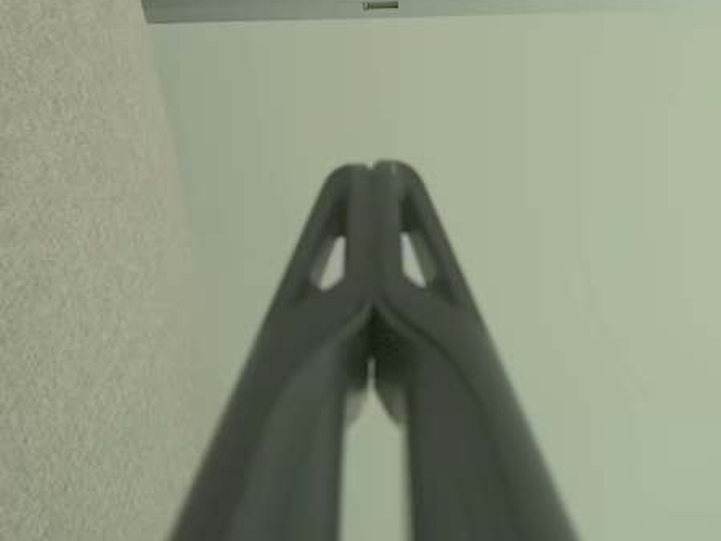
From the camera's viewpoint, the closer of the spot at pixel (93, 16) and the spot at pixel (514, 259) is the spot at pixel (93, 16).
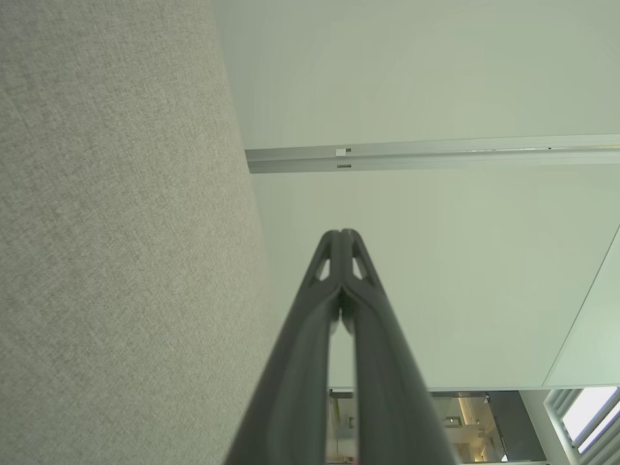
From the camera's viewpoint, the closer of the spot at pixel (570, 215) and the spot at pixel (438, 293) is the spot at pixel (570, 215).
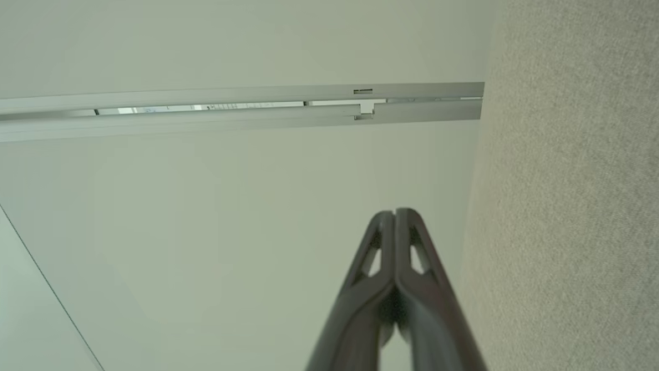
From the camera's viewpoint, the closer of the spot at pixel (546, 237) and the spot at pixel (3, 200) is the spot at pixel (546, 237).
